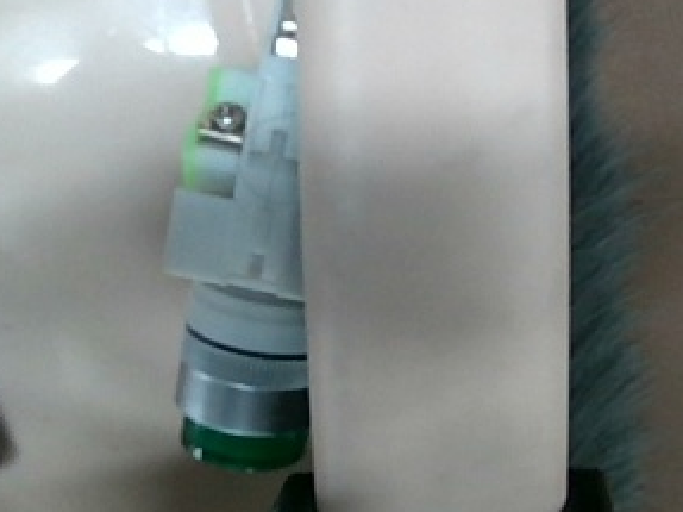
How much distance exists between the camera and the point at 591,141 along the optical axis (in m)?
0.167

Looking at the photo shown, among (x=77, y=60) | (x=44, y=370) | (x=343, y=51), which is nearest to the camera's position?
(x=343, y=51)

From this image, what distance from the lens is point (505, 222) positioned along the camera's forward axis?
13.1cm

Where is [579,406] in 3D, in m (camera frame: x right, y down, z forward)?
(0.047, 0.030, 0.181)

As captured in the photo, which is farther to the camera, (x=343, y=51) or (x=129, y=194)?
(x=129, y=194)

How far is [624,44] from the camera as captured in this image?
0.524ft

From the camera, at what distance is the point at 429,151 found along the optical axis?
0.130 m

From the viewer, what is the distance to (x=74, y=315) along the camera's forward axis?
0.734ft

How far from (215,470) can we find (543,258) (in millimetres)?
112

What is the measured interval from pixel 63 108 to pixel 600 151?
4.61 inches

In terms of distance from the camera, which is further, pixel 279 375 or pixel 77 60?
pixel 77 60

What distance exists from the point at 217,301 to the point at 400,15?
0.234 feet

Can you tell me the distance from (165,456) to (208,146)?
0.083m

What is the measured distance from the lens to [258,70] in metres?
0.176

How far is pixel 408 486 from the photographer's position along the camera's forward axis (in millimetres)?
141

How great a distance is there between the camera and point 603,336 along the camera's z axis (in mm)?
175

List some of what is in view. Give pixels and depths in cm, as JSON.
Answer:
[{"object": "grey component", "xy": [243, 296], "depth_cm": 17.4}, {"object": "smooth beige brush", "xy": [446, 296], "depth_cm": 13.4}]

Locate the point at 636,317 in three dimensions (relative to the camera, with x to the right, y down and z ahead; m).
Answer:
(0.056, 0.012, 0.172)
